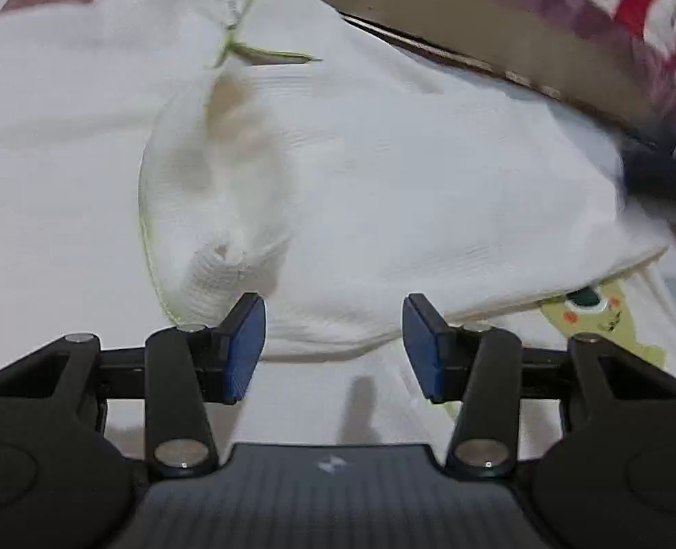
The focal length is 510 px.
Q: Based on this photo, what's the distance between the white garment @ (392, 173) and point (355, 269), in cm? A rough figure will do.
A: 8
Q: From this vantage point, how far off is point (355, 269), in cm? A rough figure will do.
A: 24
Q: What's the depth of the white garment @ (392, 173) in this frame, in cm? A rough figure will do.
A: 29
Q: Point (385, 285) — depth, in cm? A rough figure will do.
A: 24
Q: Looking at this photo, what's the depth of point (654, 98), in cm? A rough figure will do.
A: 56
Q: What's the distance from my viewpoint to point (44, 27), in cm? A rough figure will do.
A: 25
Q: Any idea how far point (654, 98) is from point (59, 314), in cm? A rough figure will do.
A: 69
